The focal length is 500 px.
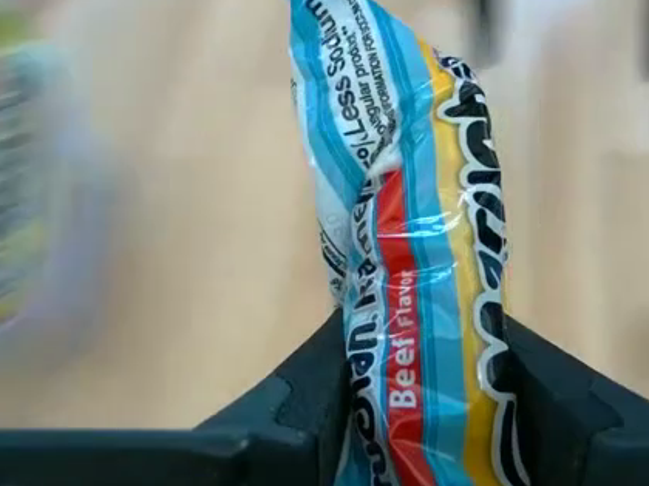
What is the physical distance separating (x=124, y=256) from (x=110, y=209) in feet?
0.099

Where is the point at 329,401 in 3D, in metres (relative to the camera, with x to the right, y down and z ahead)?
(0.001, 0.021, 0.067)

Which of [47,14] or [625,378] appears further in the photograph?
[47,14]

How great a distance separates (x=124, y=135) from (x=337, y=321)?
10.00 inches

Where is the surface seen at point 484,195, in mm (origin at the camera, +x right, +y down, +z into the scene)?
(27, -8, 81)

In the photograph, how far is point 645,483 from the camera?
46mm

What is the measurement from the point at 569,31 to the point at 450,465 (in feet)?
1.269

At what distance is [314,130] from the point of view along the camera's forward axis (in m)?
0.101

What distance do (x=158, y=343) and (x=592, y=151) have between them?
29.5 centimetres

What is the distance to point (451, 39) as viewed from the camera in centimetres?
34.9

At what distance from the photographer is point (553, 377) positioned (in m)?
0.070

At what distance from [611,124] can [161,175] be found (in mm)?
300

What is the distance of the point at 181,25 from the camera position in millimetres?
339

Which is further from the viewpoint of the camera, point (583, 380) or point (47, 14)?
point (47, 14)

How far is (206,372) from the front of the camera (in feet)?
0.850

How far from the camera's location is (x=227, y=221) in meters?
0.290

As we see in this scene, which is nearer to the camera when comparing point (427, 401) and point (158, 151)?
point (427, 401)

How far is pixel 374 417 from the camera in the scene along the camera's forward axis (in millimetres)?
76

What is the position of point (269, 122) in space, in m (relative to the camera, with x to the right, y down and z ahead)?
(-0.033, -0.075, 0.316)

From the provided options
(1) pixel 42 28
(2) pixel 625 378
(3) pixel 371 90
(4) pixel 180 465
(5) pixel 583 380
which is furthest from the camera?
(1) pixel 42 28

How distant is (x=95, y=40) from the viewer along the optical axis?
1.082 feet

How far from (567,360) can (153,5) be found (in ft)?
1.165

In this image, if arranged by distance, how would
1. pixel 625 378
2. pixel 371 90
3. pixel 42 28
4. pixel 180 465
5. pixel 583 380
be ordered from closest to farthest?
pixel 180 465
pixel 583 380
pixel 371 90
pixel 625 378
pixel 42 28
